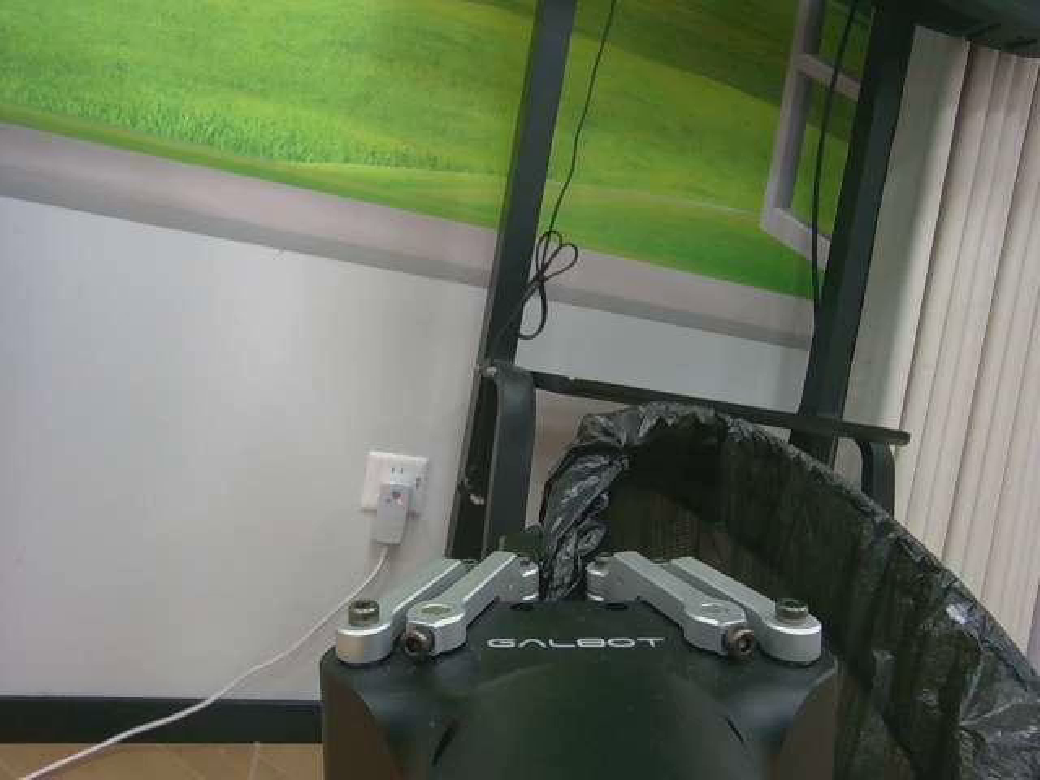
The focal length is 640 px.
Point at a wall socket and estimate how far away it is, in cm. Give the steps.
Location: (402, 470)
Opposite edges: (364, 479), (424, 486)
Apparent span = √((424 − 364)² + (486 − 479)²) = 60 px
Actual span ≈ 8.4 cm
Distance = focal length × actual span ÷ apparent span = 640 × 8.4 ÷ 60 = 89.6 cm
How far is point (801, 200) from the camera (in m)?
1.04
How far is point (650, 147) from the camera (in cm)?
96.5
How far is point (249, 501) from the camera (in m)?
0.87
